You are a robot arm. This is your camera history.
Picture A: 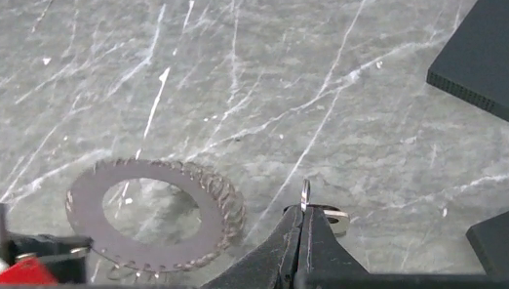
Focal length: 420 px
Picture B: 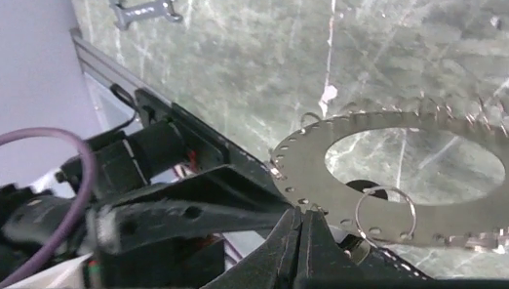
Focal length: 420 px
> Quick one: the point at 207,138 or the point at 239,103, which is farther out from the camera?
point at 207,138
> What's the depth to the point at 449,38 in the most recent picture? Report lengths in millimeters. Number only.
246
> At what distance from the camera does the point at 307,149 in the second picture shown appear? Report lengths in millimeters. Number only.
202
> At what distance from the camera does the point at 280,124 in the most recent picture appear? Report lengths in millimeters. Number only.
419
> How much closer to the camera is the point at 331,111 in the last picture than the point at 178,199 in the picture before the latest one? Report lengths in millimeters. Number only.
110
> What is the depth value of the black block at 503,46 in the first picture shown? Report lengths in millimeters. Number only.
419
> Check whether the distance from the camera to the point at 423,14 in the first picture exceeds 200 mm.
yes
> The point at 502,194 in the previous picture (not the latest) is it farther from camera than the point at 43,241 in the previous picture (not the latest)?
yes
